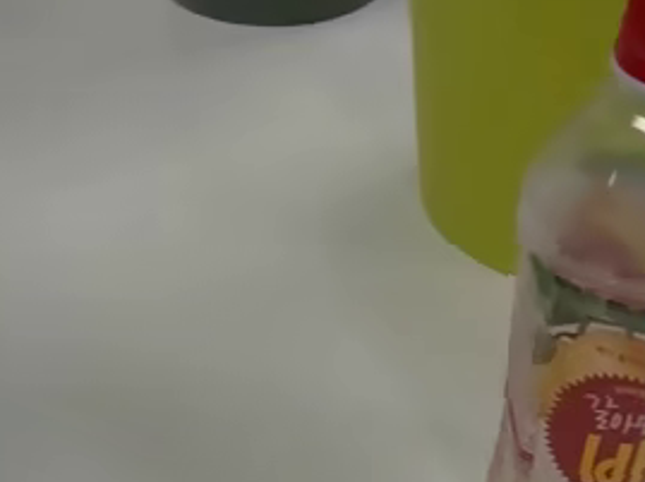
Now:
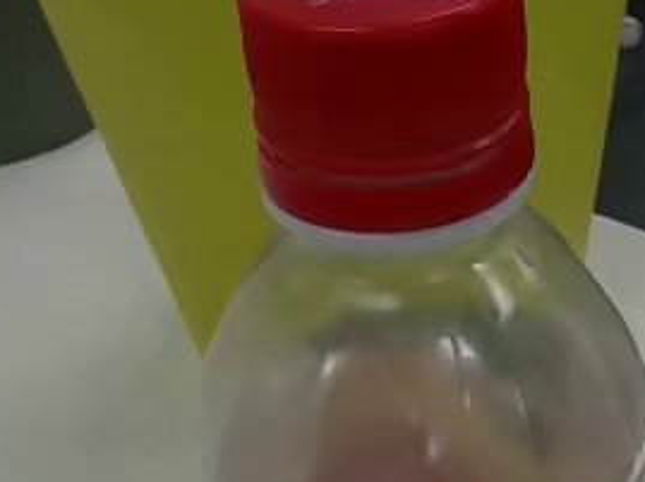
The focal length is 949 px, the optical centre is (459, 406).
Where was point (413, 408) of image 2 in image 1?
out of view
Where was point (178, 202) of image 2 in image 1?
[457, 79]
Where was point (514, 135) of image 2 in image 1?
out of view
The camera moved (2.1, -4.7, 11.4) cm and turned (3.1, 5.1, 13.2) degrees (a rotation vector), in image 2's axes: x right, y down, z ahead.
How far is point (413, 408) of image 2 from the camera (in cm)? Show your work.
Match in image 1: out of view, so can't triangulate
Estimated depth ~ 11.3 cm
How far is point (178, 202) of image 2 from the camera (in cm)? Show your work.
Match in image 1: (457, 79)
Lens distortion: small
Without the rotation = (457, 79) rotated by (-3.1, -5.1, -13.2) degrees = (305, 151)
Disparity in x = 305 - 178 = 127 px
Pixels from centre = 305 - 459 = -154 px
Depth = (focal length * move right - pixels from centre * move ahead) / disparity = (949 * 2.1 - (-154) * 11.4) / 127 = (1992.9 - (-1755.6)) / 127 = 3748.5 / 127 = 29.5 cm
